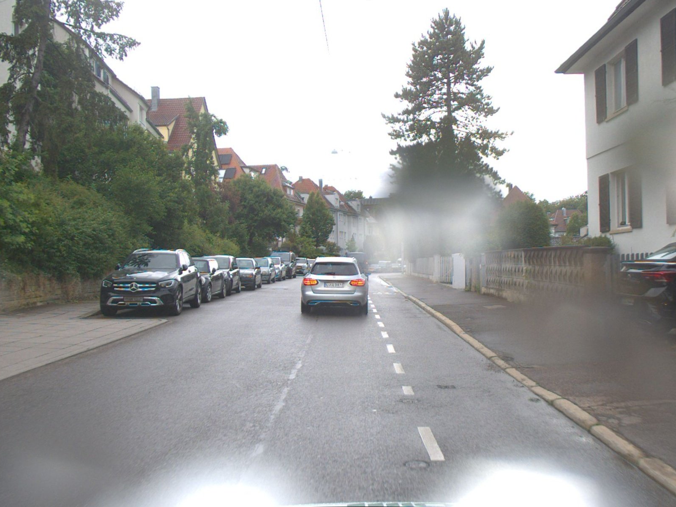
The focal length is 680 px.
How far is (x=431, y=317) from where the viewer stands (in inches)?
673

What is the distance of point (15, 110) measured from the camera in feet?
75.5

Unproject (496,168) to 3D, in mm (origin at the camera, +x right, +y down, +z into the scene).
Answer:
(10512, -5358, 44915)

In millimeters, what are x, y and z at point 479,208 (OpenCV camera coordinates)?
(9376, -2869, 44737)

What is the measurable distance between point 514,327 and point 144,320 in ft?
27.0

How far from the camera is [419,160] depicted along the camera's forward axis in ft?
141

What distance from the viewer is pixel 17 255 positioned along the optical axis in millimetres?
18183

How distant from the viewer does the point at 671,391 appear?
271 inches

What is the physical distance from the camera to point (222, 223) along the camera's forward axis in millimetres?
52909

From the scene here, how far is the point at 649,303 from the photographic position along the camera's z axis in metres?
10.0

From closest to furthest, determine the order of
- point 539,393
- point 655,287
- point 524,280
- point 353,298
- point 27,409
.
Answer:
point 27,409, point 539,393, point 655,287, point 353,298, point 524,280

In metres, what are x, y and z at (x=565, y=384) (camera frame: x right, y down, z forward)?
(2.63, 1.44, 7.81)

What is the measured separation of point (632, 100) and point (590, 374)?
39.4 feet

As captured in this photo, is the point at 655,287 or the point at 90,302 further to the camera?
the point at 90,302

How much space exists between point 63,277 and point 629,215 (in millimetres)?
16155

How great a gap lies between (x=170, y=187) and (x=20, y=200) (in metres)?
16.3

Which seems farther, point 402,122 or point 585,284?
point 402,122

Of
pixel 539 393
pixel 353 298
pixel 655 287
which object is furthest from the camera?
pixel 353 298

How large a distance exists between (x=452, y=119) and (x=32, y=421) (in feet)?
129

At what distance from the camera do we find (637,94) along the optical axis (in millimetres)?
17428

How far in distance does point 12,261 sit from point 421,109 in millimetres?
34465

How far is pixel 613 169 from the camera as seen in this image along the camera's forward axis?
19.5 m

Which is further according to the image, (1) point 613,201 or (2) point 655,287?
(1) point 613,201
